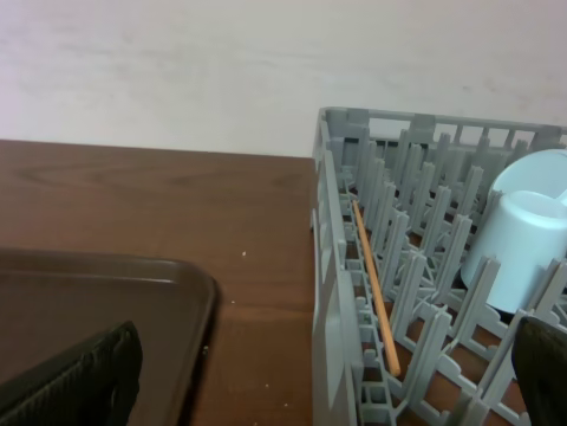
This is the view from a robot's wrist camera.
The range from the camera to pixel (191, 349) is 293 mm.
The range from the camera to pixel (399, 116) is 508 mm.
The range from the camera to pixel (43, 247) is 394 mm.
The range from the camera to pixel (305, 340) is 308 mm.
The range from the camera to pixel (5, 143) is 599 mm.
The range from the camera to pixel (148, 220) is 445 mm.
